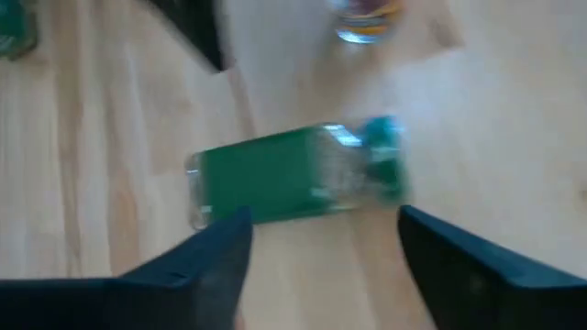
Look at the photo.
[request] Is the tool tip left of the green-labelled spice jar at (x=293, y=184)?
[reply] No
[request] What distance separates the green-labelled spice jar at (x=293, y=184) from the camera? Roughly is fine. Don't use digits.
[reply] Fourteen centimetres
